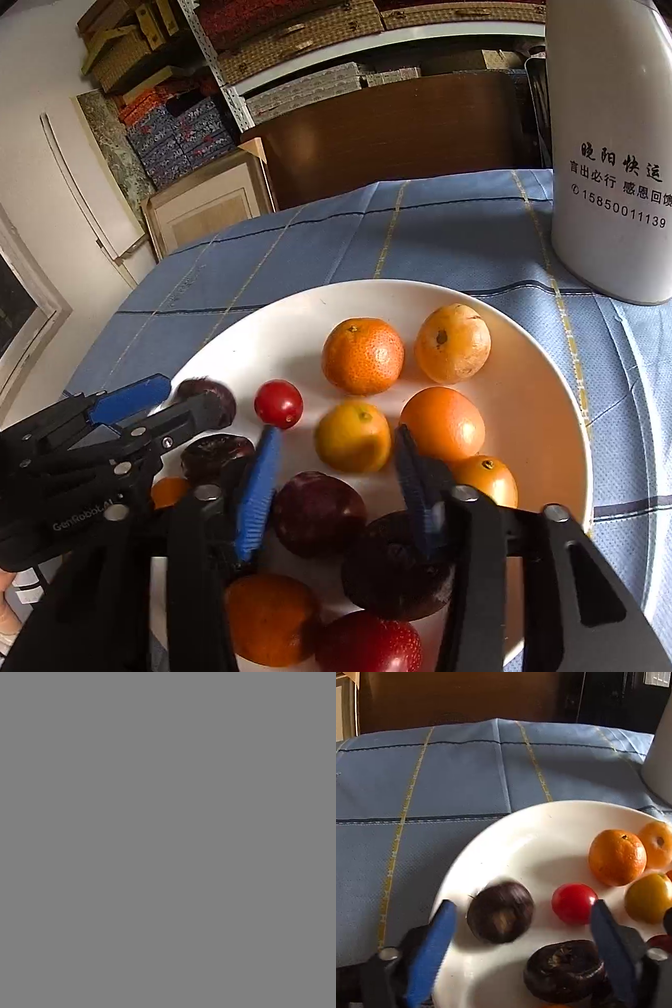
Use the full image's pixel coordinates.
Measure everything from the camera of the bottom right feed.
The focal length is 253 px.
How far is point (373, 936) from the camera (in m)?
0.147
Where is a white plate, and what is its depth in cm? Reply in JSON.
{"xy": [510, 834], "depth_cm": 19.0}
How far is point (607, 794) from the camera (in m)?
0.302
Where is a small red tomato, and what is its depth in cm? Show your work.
Pixel: (574, 903)
Endpoints: (565, 923), (580, 883)
Span in the image = √((580 − 565)² + (923 − 883)²) = 43 px
Physical span ≈ 2.8 cm
Distance = focal length × physical span ÷ span in the image = 253 × 2.8 ÷ 43 = 16.5 cm
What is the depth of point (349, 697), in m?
0.640
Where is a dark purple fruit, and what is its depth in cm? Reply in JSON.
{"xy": [500, 911], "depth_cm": 14.1}
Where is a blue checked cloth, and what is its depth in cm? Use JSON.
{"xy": [362, 802], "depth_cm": 24.0}
